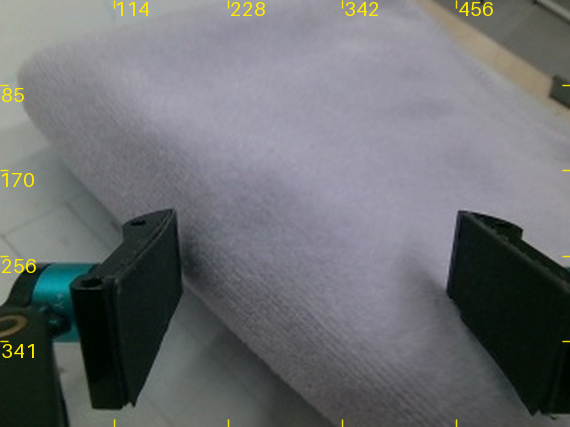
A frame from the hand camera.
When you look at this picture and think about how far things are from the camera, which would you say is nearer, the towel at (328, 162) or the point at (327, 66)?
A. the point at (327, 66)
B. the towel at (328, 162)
B.

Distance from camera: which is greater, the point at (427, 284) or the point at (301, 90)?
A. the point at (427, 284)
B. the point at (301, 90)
B.

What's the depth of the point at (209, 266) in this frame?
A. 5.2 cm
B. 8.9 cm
B.

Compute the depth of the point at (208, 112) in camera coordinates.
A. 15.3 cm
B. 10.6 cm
B.

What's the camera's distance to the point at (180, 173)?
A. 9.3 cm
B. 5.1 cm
A.

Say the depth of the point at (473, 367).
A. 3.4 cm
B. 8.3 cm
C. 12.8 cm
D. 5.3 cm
B.

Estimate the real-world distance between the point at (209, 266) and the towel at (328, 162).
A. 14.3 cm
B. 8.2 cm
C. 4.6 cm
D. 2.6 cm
C.

